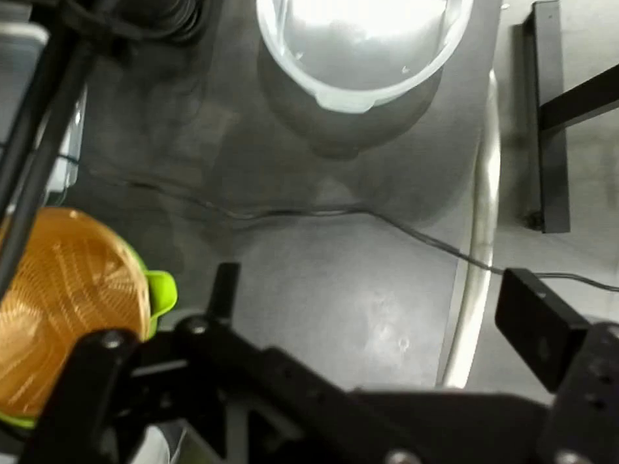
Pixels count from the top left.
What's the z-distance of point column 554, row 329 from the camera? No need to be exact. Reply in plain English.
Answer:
Maybe 0.13 m.
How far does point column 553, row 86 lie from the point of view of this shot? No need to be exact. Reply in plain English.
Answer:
Its depth is about 1.30 m.
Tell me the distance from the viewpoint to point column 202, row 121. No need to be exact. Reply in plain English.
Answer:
Maybe 0.49 m.
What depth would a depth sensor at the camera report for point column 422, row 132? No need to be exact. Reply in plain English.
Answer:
Roughly 0.47 m.
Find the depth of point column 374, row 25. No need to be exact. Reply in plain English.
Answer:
0.48 m or so.
